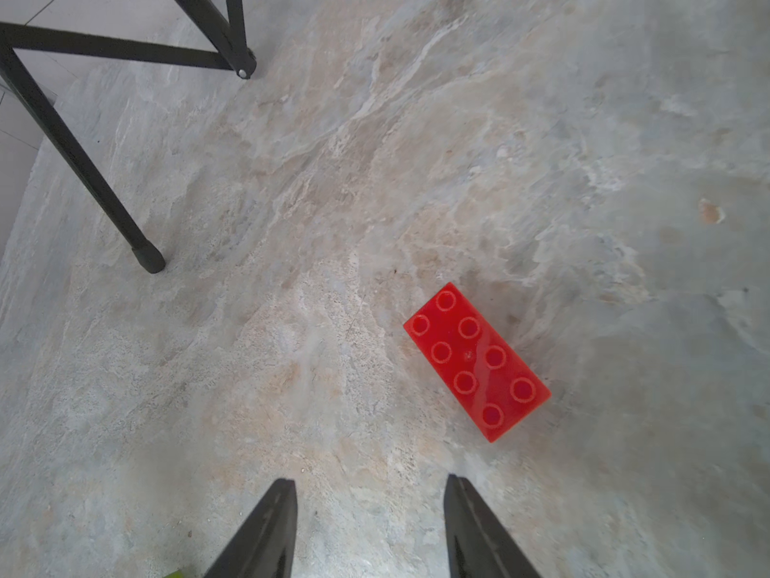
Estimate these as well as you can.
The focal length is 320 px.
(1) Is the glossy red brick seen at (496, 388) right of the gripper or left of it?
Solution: right
